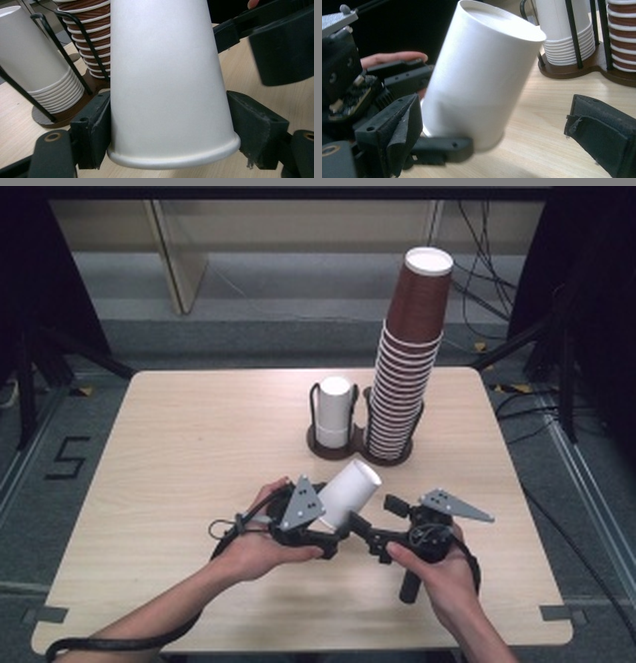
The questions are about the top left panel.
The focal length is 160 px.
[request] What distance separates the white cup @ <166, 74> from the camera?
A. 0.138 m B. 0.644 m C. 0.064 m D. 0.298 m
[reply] C. 0.064 m
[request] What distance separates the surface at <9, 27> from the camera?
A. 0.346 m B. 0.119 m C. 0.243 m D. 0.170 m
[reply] D. 0.170 m
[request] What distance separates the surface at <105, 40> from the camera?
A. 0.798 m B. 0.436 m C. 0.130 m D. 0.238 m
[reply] D. 0.238 m
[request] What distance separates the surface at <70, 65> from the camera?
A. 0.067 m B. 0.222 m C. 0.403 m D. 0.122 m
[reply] B. 0.222 m
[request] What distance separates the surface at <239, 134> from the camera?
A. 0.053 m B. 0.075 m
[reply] B. 0.075 m
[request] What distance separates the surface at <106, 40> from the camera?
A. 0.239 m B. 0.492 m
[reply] A. 0.239 m
